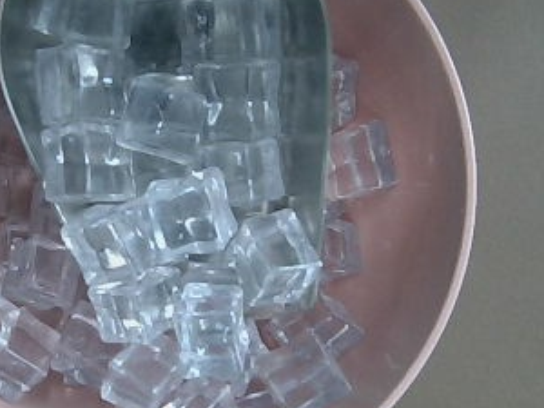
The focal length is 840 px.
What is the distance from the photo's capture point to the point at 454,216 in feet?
0.921

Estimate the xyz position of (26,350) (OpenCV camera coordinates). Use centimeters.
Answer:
(-8.6, 5.1, 28.3)

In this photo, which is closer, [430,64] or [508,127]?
[430,64]

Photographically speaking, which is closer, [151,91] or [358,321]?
[151,91]

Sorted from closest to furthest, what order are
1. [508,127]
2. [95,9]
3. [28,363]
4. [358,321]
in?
[95,9], [28,363], [358,321], [508,127]

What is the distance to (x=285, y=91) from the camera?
268mm

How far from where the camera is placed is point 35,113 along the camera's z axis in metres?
0.260

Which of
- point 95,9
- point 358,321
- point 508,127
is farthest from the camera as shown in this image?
point 508,127

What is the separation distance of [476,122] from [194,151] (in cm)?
15.8

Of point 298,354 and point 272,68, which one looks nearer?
point 272,68

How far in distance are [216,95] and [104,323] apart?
0.082 metres

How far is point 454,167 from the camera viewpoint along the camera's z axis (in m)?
0.281

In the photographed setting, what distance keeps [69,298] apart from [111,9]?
100mm

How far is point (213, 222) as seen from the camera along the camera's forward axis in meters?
0.267

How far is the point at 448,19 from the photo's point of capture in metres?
0.374

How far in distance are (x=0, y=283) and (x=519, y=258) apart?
225 mm

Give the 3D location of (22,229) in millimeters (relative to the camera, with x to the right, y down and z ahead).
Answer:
(-95, 9, 313)

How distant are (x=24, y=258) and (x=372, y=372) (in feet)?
0.419

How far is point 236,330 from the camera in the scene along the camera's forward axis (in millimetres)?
270

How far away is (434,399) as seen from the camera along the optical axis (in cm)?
37.9

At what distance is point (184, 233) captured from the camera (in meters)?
0.267

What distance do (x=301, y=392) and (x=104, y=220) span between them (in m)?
0.091

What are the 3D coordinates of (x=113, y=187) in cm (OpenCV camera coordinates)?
(-5.1, -0.5, 26.5)
